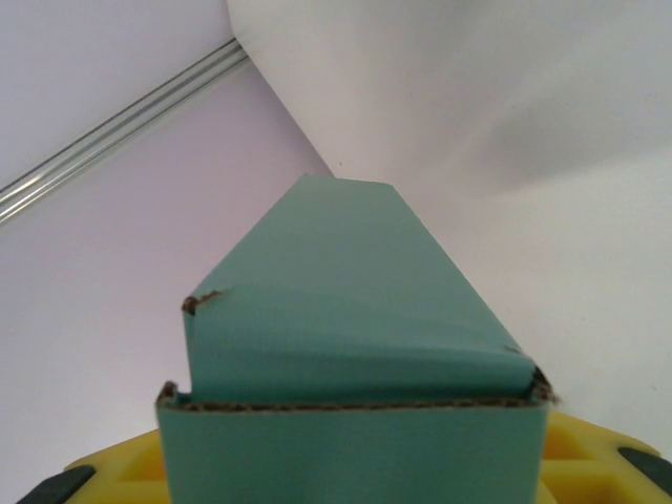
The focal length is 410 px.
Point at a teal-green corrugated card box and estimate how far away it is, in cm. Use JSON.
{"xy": [358, 377], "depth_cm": 4.9}
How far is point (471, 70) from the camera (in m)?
0.24
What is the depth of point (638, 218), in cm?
20.4
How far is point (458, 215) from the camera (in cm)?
38.9
